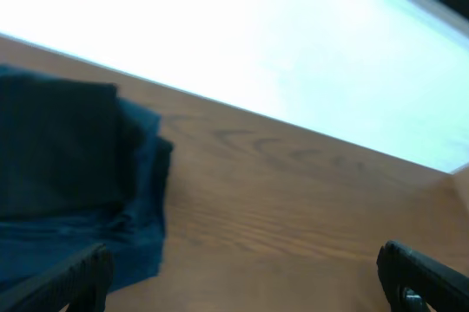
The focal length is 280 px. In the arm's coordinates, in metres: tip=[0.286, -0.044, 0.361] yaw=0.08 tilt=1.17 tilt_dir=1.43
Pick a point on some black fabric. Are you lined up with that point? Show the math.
Black fabric: pixel (47, 126)
Spot straight below the gripper: below the picture
Error right in the picture: about -0.144 m
Error up in the picture: about 0.194 m
Picture right, in the arm's axes = (cos(yaw), sin(yaw)) = (cos(0.08), sin(0.08)) = (0.997, 0.080)
Picture up, in the arm's axes = (-sin(yaw), cos(yaw)) = (-0.080, 0.997)
Move = error right * picture right + error up * picture up = -0.144 * (0.997, 0.080) + 0.194 * (-0.080, 0.997) = (-0.159, 0.182) m
Goal = tip + move = (0.286, -0.044) + (-0.159, 0.182) = (0.127, 0.138) m
Length of the move = sqrt((-0.159)^2 + 0.182^2) = 0.242 m
Lined up (within 0.02 m)? 0.242 >= 0.02, so no
